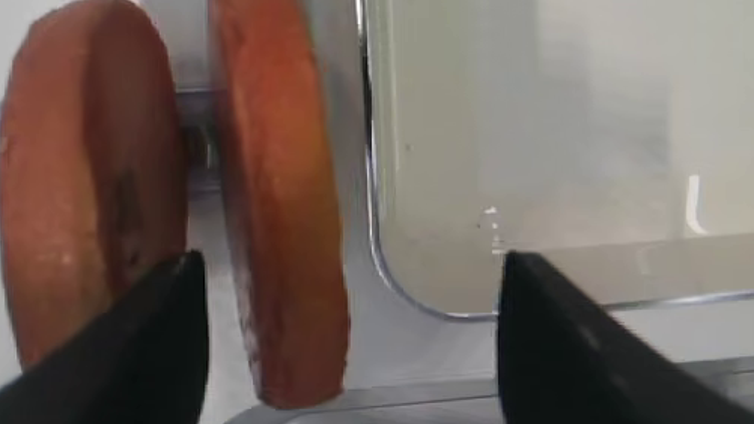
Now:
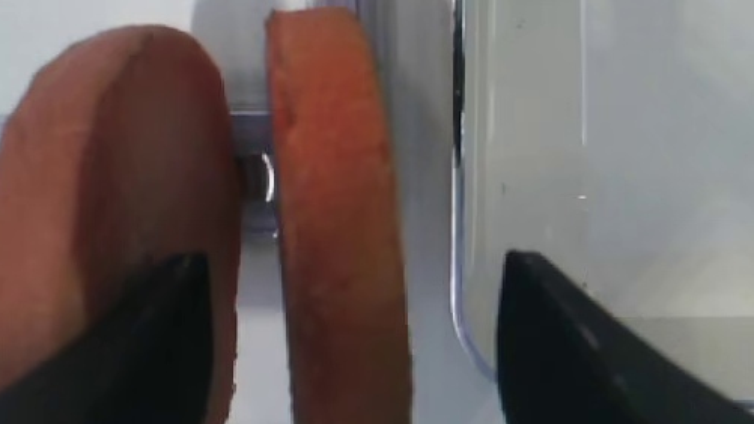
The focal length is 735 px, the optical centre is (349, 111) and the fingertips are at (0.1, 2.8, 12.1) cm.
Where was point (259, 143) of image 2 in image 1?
[199, 116]
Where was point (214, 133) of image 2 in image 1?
[165, 100]
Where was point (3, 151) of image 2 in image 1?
[17, 75]
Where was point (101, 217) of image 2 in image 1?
[98, 119]
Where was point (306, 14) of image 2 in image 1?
out of view
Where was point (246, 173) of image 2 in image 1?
[188, 142]
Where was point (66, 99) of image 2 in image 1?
[64, 36]
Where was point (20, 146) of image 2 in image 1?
[31, 68]
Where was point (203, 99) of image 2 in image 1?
[157, 66]
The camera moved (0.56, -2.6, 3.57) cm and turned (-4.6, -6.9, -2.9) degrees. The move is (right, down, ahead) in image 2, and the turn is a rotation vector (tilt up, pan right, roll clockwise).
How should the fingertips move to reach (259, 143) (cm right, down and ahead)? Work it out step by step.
Same point in image 1: (199, 116)
Lens distortion: small
Corrected for the turn = (199, 116) rotated by (4.6, 6.9, 2.9) degrees = (291, 52)
Parallax in y = 52 - 143 = -91 px
Pixels from centre = 52 - 111 = -59 px
Depth = (focal length * move down - pixels from centre * move ahead) / parallax = (735 * (-2.6) - (-59) * 3.57) / (-91) = (-1911 - (-210.63)) / (-91) = -1700.37 / (-91) = 18.7 cm
Right of the camera = (x - centre x) * depth / focal length = (259 - 349) * 18.7 / 735 = -2.3 cm
Down from the camera = (y - centre y) * depth / focal length = (143 - 111) * 18.7 / 735 = 0.8 cm
From the fingertips = (right, down, depth) - fingertips = (-2.3, 0.8, 18.7) - (0.1, 2.8, 12.1) = (-2.4, -2.0, 6.6) cm
Between the fingers? no
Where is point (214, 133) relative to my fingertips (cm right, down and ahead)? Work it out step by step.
Same point in image 1: (165, 100)
Lens distortion: small
Corrected for the turn = (165, 100) rotated by (4.6, 6.9, 2.9) degrees = (258, 35)
Parallax in y = 35 - 133 = -98 px
Pixels from centre = 35 - 111 = -76 px
Depth = (focal length * move down - pixels from centre * move ahead) / parallax = (735 * (-2.6) - (-76) * 3.57) / (-98) = (-1911 - (-271.32)) / (-98) = -1639.68 / (-98) = 16.7 cm
Right of the camera = (x - centre x) * depth / focal length = (214 - 349) * 16.7 / 735 = -3.1 cm
Down from the camera = (y - centre y) * depth / focal length = (133 - 111) * 16.7 / 735 = 0.5 cm
From the fingertips = (right, down, depth) - fingertips = (-3.1, 0.5, 16.7) - (0.1, 2.8, 12.1) = (-3.2, -2.3, 4.6) cm
Between the fingers? no
